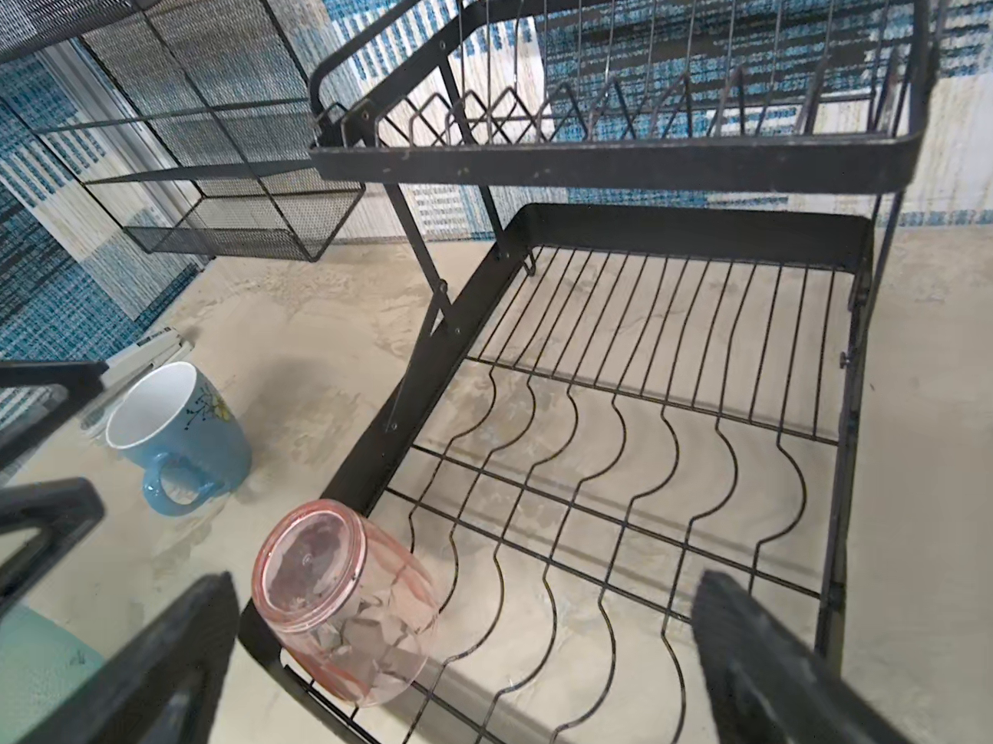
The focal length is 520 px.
Prompt: If this photo were rotated 180 degrees, would the translucent peach-pink cup at [345, 600] end up right of centre?
Response: yes

Prompt: For someone facing the lens head-on, which arm, left or right, could reach the translucent peach-pink cup at [345, 600] without crossing their body?
Response: right

Prompt: Would a line sliding down from the top of the photo reach the light-blue mug at [182, 436] before the translucent peach-pink cup at [345, 600]?
Response: yes

Prompt: Using a camera frame where z increases straight out from the lens, is the z value of the translucent peach-pink cup at [345, 600] smaller than that of the light-blue mug at [182, 436]?
Response: yes

Prompt: If someone blew on the light-blue mug at [182, 436] from the side facing the middle of the photo, which way would it drift in the image, left or right?
Response: left

Prompt: If both were the same real size, which would look bigger in the photo: the translucent peach-pink cup at [345, 600] or the light-blue mug at [182, 436]?
Response: the translucent peach-pink cup

